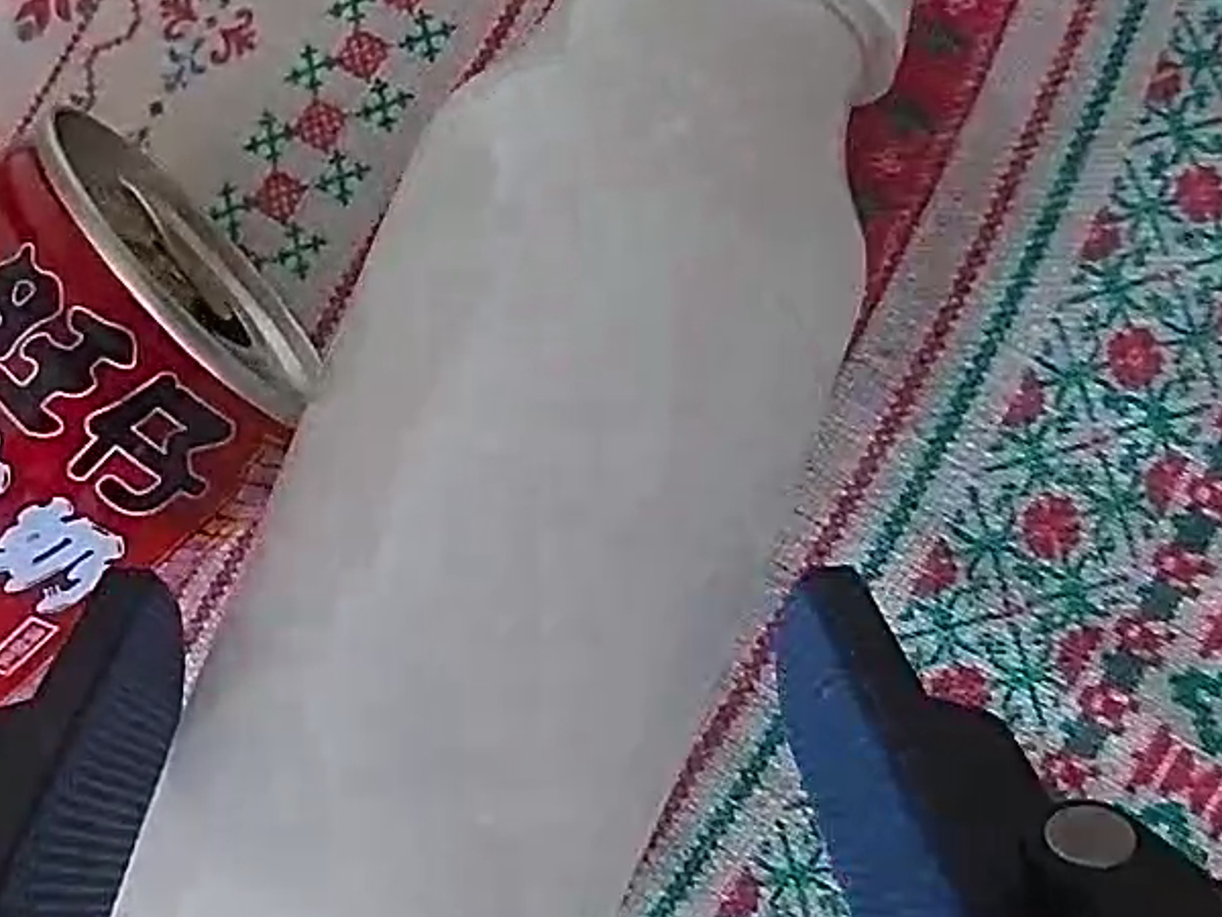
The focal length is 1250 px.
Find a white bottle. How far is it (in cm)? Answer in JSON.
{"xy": [528, 532], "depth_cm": 9.9}
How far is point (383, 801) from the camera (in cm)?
9.6
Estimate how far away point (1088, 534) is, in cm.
12.3
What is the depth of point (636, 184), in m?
0.104
